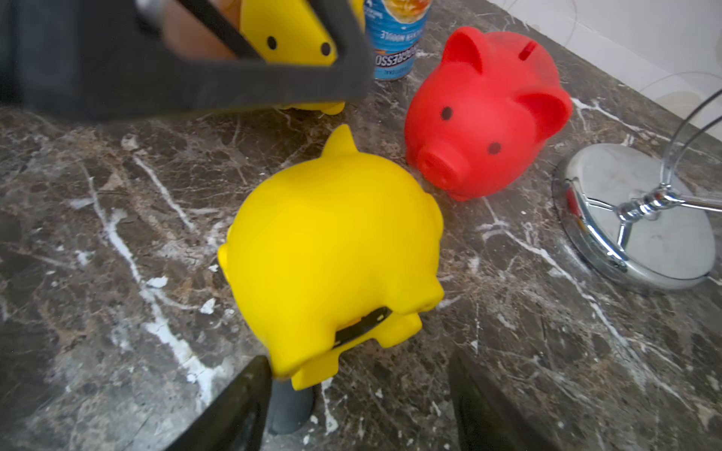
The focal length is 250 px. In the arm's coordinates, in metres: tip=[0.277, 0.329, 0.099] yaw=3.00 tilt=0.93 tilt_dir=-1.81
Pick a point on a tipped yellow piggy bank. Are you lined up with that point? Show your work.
Tipped yellow piggy bank: at (331, 242)
Going straight down, the gripper lands at: (344, 363)
Gap right in the image ≈ -0.014 m
Gap up in the image ≈ 0.042 m
Image right, in the arm's axes = (cos(yaw), sin(yaw)) = (cos(3.00), sin(3.00)) = (-0.990, 0.141)
Image up, in the arm's axes = (-sin(yaw), cos(yaw)) = (-0.141, -0.990)
Move = gap right · image right + gap up · image up = -0.014 · (-0.990, 0.141) + 0.042 · (-0.141, -0.990) = (0.008, -0.044) m
Target = tip + move = (0.277, 0.329) + (0.008, -0.044) = (0.285, 0.285) m
Length of the move = √(0.008² + (-0.044)²) = 0.045 m
Lined up (within 0.02 m)? 0.045 ≥ 0.02, so no
